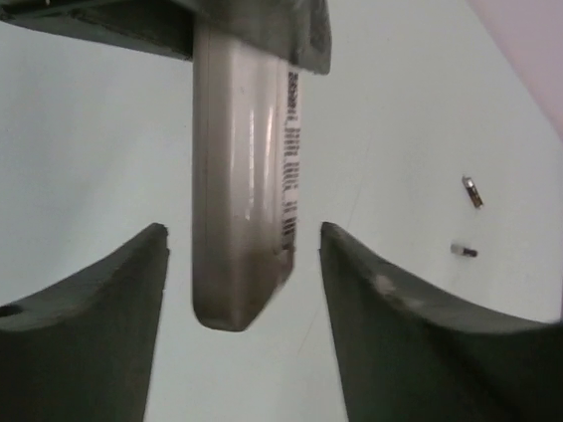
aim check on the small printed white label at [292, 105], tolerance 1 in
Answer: no
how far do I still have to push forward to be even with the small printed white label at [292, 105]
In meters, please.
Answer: 0.016
